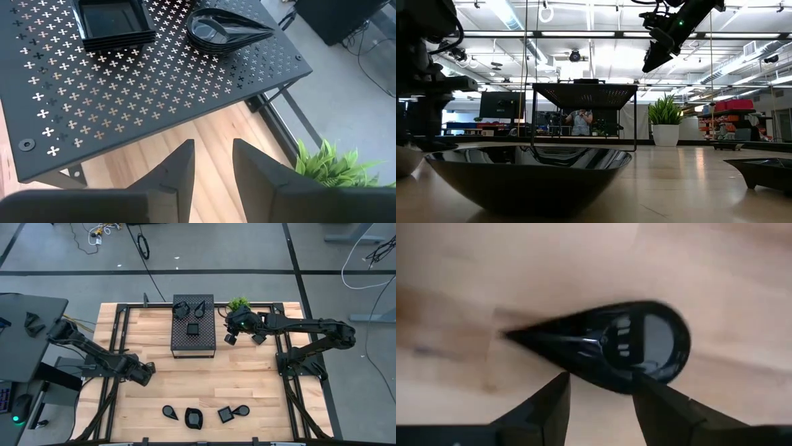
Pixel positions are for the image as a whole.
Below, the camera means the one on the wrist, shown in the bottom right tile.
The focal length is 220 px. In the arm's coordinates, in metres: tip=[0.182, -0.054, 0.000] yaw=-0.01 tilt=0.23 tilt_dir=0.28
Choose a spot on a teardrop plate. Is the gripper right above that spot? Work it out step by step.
Teardrop plate: pixel (614, 347)
Going straight down, the gripper lands at: (598, 377)
Offset right in the image ≈ 0.008 m
Offset up in the image ≈ 0.016 m
Image right, in the arm's axes = (cos(yaw), sin(yaw)) = (cos(-0.01), sin(-0.01)) = (1.000, -0.010)
Image up, in the arm's axes = (-sin(yaw), cos(yaw)) = (0.010, 1.000)
Move = offset right × image right + offset up × image up = 0.008 × (1.000, -0.010) + 0.016 × (0.010, 1.000) = (0.008, 0.016) m
New position = tip + move = (0.182, -0.054) + (0.008, 0.016) = (0.190, -0.038) m
Length of the move = √(0.008² + 0.016²) = 0.018 m
Lined up (within 0.02 m)? 0.018 < 0.02, so yes
